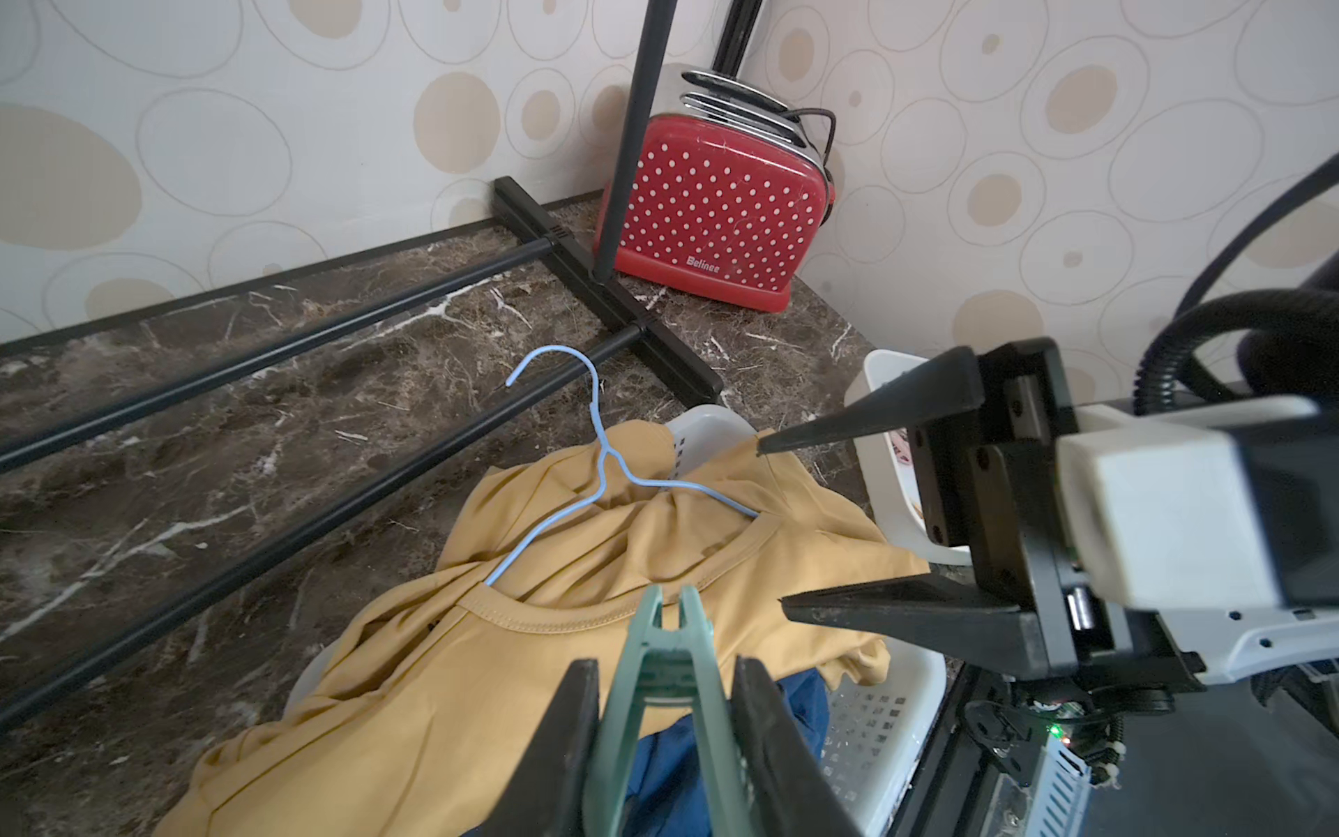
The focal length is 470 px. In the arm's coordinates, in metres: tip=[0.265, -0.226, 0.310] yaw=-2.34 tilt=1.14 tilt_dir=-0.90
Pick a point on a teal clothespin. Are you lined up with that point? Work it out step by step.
Teal clothespin: at (667, 672)
Where the gripper would land, going straight down: (665, 682)
Gap right in the picture ~ 0.000 m
Gap up in the picture ~ 0.001 m
Picture right, in the arm's axes = (cos(yaw), sin(yaw)) = (cos(-2.34), sin(-2.34)) = (-0.696, -0.718)
Picture up, in the arm's axes = (-sin(yaw), cos(yaw)) = (0.718, -0.696)
Move = gap right * picture right + gap up * picture up = 0.000 * (-0.696, -0.718) + 0.001 * (0.718, -0.696) = (0.001, -0.001) m
Goal = tip + move = (0.265, -0.226) + (0.001, -0.001) = (0.266, -0.227) m
Length of the move = sqrt(0.001**2 + (-0.001)**2) = 0.001 m
Lined up (within 0.02 m)? 0.001 < 0.02, so yes
